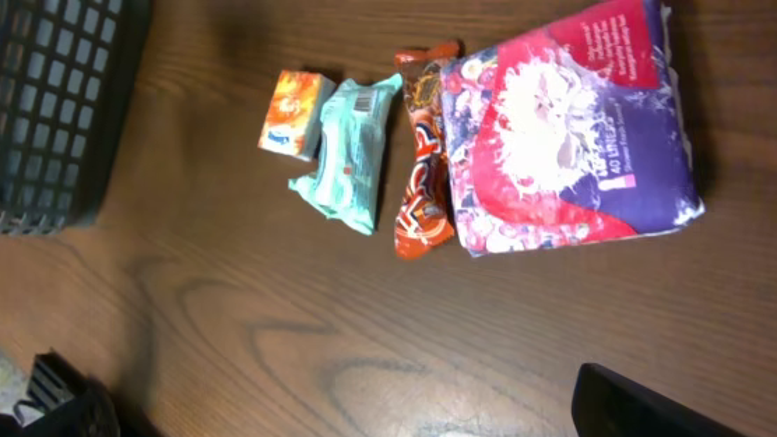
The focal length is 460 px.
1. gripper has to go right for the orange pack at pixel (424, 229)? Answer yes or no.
Yes
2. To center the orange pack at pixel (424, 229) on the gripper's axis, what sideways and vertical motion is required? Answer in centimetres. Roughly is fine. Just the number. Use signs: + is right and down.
6, 4
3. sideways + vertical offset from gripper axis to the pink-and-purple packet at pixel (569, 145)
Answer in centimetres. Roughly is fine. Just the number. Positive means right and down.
13, -2
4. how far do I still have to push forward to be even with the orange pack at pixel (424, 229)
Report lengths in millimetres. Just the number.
209
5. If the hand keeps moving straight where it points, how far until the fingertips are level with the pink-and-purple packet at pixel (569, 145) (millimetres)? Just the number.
170
